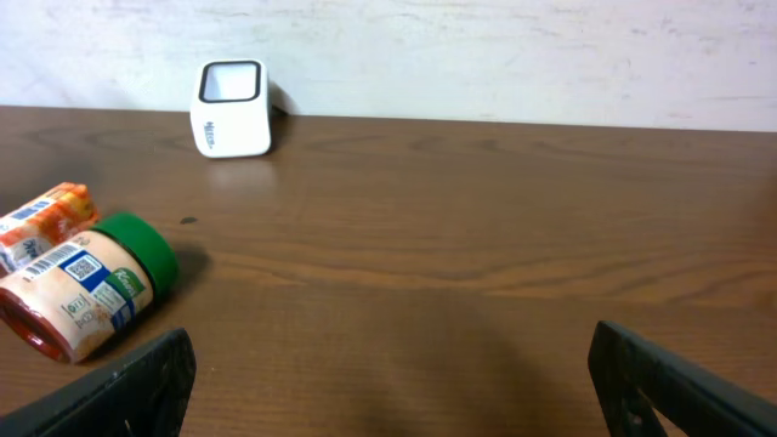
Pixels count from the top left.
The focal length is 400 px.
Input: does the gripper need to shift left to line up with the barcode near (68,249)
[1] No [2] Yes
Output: [2]
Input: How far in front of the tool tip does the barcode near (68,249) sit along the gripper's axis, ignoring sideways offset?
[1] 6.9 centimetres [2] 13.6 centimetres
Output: [2]
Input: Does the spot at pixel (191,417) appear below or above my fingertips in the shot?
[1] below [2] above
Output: [1]
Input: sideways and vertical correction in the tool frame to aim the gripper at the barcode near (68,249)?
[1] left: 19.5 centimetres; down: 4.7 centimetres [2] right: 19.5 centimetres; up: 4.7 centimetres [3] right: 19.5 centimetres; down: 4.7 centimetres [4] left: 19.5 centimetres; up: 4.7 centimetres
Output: [1]
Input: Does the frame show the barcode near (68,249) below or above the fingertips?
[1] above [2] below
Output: [1]
